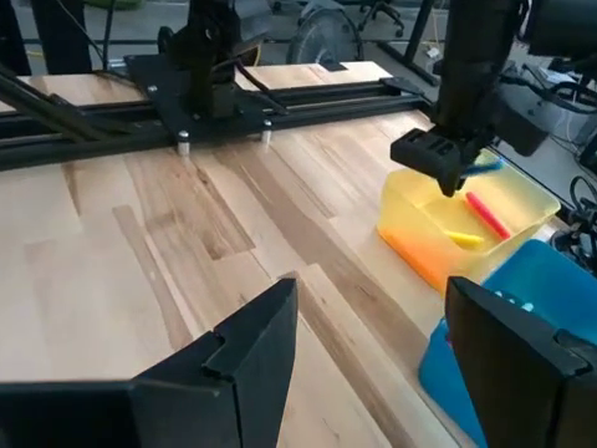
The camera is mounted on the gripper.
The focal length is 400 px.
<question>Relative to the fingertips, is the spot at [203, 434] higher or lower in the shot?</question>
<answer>lower</answer>
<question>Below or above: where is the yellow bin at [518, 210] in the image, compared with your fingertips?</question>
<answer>above</answer>
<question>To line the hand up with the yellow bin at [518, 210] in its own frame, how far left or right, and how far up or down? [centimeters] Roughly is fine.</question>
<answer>right: 21 cm, down: 11 cm</answer>
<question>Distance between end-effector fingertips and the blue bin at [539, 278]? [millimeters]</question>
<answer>around 352 mm</answer>
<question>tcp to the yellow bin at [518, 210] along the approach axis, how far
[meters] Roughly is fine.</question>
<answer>around 0.38 m</answer>
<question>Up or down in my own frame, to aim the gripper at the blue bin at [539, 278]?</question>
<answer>down</answer>
